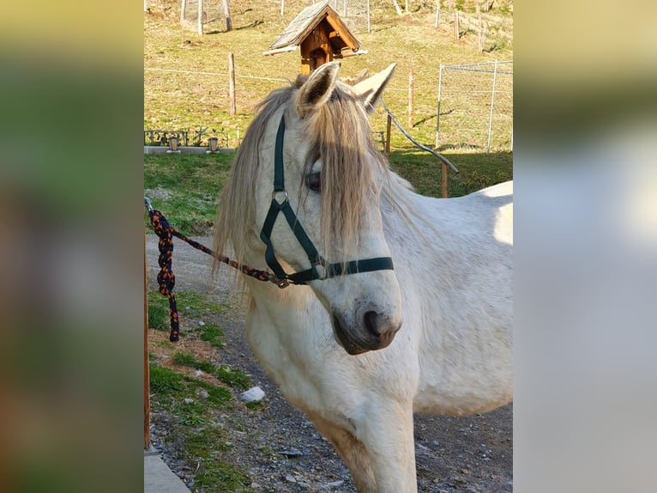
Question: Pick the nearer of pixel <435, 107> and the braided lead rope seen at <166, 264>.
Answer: The braided lead rope seen at <166, 264>.

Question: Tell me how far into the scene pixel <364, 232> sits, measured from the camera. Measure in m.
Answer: 1.79 m.

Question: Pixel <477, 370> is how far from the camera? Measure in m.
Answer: 2.31 m.

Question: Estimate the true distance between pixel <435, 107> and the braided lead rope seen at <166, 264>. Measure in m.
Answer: 1.14 m.

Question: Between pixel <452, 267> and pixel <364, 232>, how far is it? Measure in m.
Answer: 0.59 m.

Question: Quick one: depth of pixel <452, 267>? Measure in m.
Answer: 2.31 m.

